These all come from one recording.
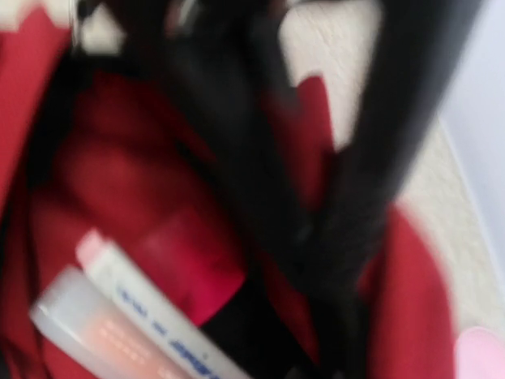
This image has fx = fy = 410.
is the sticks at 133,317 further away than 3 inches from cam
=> yep
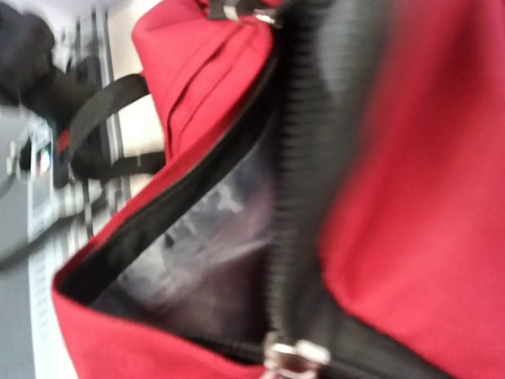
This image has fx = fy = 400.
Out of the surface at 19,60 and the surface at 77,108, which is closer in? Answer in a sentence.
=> The nearer one is the surface at 19,60.
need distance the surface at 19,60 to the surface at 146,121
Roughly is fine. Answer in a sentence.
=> I get 5 inches.
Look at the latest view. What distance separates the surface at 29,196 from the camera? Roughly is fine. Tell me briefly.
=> Looks like 16 inches.
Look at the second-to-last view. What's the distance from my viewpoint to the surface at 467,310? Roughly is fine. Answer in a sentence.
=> I'd estimate 18 inches.
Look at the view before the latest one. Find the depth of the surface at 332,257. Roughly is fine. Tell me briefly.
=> 3 inches, roughly.
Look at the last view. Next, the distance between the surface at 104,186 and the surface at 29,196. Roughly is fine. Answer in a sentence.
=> I'd say 5 inches.
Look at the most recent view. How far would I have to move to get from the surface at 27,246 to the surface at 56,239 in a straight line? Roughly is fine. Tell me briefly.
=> Just about 2 inches.
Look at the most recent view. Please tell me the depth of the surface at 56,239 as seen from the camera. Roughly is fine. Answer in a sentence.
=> The depth is 14 inches.
